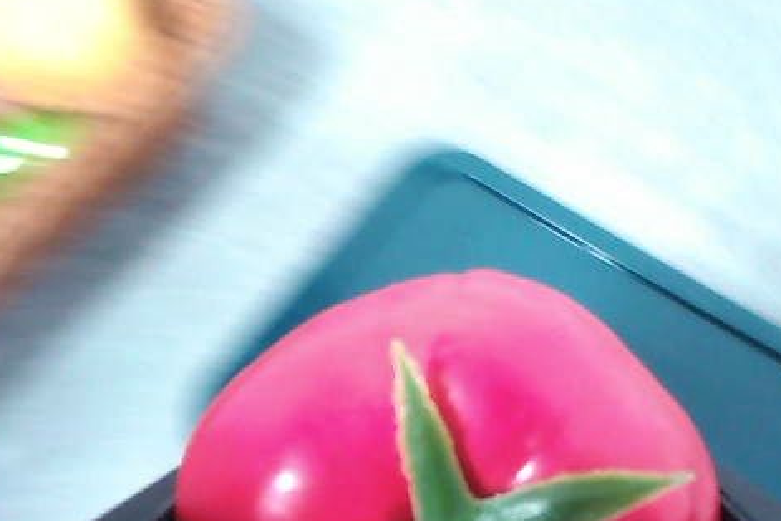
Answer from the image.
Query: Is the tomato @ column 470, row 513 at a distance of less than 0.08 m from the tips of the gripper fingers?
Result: yes
